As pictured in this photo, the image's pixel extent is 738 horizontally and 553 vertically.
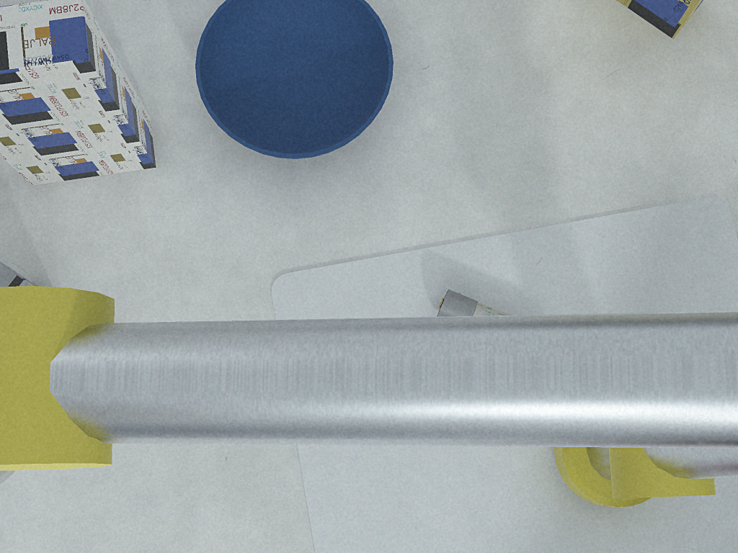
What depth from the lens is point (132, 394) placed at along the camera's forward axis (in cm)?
33.1

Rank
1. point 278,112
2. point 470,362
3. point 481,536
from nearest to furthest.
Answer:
1. point 470,362
2. point 481,536
3. point 278,112

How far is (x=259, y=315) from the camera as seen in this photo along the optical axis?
0.699 meters

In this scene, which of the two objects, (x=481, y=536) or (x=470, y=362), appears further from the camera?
(x=481, y=536)

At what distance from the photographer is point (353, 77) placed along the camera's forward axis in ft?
2.395

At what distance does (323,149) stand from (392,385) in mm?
392

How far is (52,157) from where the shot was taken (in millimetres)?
671

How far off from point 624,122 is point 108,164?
0.365 m

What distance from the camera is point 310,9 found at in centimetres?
73.1

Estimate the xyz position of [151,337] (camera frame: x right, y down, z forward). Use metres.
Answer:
(-0.072, 0.020, 0.338)

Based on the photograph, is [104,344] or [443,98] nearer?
[104,344]

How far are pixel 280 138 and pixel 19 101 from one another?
193 millimetres

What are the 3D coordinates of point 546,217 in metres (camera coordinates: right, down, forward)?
(0.125, -0.041, 0.715)

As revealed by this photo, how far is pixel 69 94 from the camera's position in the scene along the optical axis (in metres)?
0.582

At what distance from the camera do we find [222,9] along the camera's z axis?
2.317 ft

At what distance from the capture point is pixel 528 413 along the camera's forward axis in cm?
30.6

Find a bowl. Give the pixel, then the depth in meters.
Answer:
(294, 73), 0.733 meters

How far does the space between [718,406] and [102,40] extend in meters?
0.430
